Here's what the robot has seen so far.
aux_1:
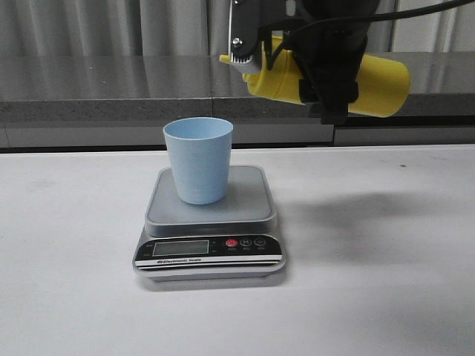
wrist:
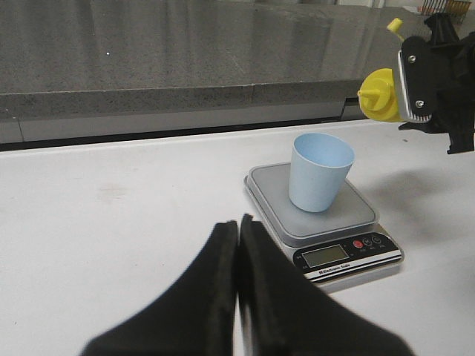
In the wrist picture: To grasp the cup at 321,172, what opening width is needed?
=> 6.5 centimeters.
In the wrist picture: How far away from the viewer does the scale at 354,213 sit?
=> 47.8 centimeters.
